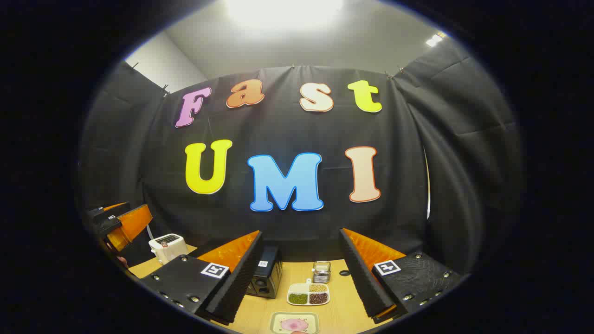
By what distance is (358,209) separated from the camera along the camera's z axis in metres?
0.623

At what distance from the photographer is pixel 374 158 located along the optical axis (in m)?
0.629

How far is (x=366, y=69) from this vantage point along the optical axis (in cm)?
68.3

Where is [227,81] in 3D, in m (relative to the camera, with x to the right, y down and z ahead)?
(-0.453, -0.646, 0.705)

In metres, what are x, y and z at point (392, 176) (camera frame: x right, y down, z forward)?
(0.454, 0.034, 0.613)

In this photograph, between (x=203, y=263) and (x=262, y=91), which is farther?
(x=262, y=91)

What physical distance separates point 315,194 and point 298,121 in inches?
15.22

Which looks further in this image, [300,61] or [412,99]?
[300,61]

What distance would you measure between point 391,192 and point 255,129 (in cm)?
74.8

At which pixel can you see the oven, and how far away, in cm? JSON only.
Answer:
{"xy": [267, 278], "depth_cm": 33.2}

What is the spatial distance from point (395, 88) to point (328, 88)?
0.434 m

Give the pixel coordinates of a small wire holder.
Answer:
(321, 272)

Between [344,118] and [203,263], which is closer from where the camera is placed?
[203,263]

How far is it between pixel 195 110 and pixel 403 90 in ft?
4.136

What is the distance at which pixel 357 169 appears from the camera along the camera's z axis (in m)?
0.632

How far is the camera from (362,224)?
618mm

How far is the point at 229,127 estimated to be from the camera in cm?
67.2

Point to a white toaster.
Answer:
(167, 246)

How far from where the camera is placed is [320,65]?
2.394 ft

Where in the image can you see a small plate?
(294, 323)

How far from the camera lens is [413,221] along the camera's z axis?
56.3cm
